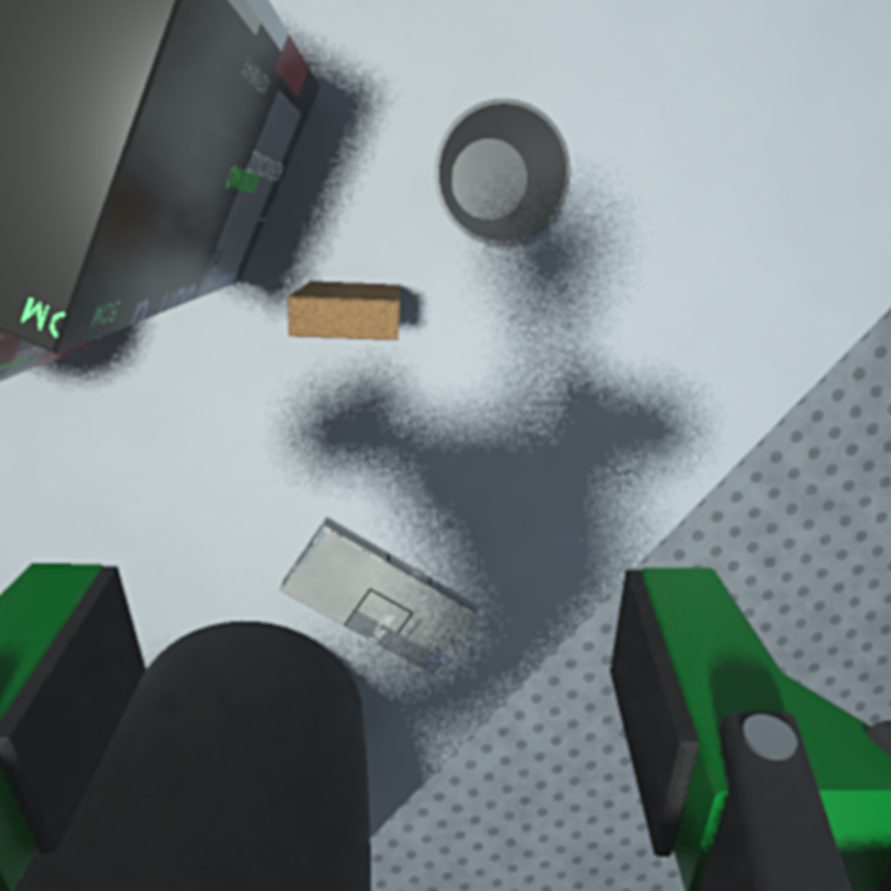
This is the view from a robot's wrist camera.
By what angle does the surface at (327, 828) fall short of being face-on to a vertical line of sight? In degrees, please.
88 deg
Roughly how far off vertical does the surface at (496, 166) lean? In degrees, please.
90 deg
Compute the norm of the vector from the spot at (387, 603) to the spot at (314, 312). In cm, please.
15.2cm
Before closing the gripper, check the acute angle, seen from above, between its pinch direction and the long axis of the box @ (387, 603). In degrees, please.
34 deg
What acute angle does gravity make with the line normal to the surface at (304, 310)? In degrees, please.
1 deg
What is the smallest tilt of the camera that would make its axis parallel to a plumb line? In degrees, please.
17 deg
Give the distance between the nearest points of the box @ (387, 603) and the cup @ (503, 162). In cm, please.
14.2cm
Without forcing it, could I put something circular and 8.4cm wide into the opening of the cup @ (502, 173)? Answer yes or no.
No
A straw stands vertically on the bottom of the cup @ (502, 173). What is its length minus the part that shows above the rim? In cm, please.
4.0cm
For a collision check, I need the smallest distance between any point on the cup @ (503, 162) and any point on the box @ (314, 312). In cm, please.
3.1cm
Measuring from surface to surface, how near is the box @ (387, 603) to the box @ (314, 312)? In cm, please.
9.2cm
